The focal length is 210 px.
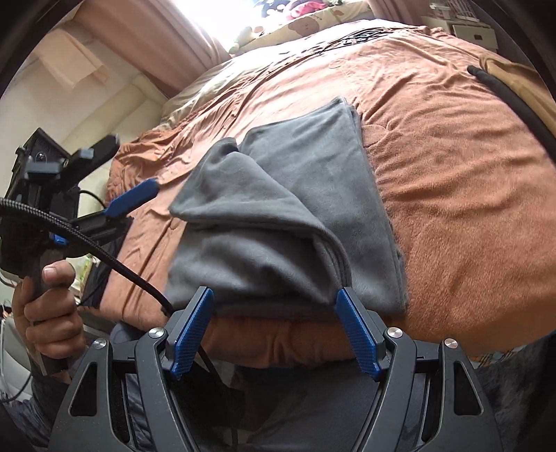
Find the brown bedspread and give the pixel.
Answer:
[451, 173]

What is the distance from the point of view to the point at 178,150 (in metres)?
0.727

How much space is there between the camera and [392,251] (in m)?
0.157

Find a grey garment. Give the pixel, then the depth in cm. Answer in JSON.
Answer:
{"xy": [295, 216], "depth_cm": 17.8}

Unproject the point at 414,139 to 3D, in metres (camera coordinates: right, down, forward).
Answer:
(0.174, -0.117, 0.215)

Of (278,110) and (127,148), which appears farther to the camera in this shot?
(127,148)

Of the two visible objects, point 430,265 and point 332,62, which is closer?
point 430,265

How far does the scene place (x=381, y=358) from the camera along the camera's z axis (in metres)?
0.066

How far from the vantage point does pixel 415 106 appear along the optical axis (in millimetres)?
236

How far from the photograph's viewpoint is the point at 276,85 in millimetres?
557

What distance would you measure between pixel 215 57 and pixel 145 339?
6.077 feet

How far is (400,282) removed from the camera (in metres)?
0.145

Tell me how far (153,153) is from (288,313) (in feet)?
3.047

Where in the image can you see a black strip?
[515, 105]

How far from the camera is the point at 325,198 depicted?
0.212 meters

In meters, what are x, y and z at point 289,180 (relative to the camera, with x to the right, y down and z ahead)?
(0.016, -0.060, 0.250)

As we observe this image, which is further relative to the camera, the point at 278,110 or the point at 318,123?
the point at 278,110

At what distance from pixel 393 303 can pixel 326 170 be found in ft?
0.519

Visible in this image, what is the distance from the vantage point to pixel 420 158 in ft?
0.653

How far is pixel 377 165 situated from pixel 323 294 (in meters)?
0.161
